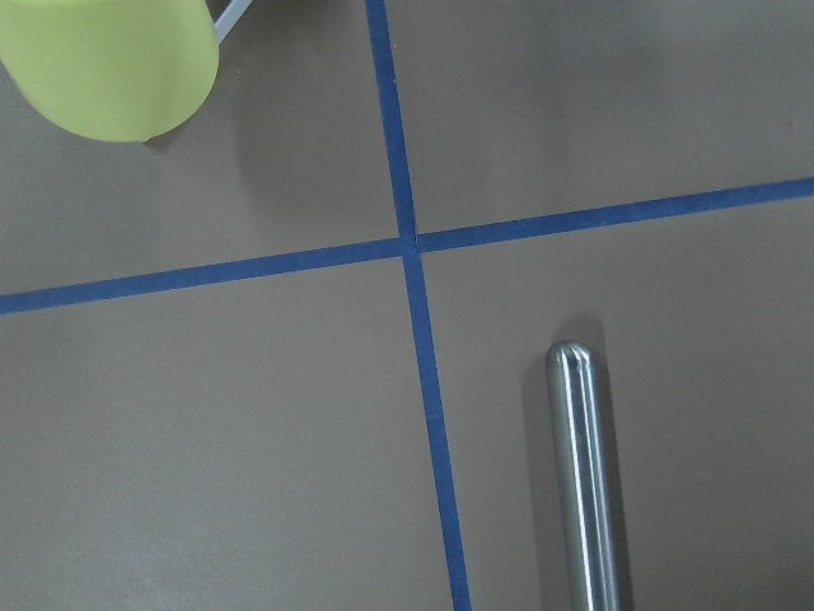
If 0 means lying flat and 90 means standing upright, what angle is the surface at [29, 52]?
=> About 69 degrees.
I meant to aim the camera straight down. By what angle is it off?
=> About 5 degrees.
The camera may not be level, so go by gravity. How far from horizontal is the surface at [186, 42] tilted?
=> About 90 degrees.
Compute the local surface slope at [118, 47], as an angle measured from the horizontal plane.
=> About 79 degrees.
